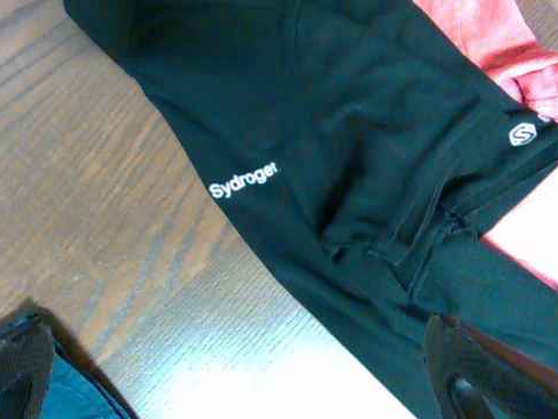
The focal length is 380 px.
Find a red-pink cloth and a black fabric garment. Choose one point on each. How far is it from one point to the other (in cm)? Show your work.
Red-pink cloth: pixel (538, 75), depth ≈ 28.9 cm
Black fabric garment: pixel (366, 153), depth ≈ 29.2 cm
Difference across the image ≈ 14.6 cm
Depth difference = 29.2 − 28.9 = 0.3 cm
Straight-line distance = √(difference across the image² + depth difference²) = √(14.6² + 0.3²) = 14.6 cm
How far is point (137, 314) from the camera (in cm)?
30.9
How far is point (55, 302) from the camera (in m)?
0.31
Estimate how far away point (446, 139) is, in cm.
29.0
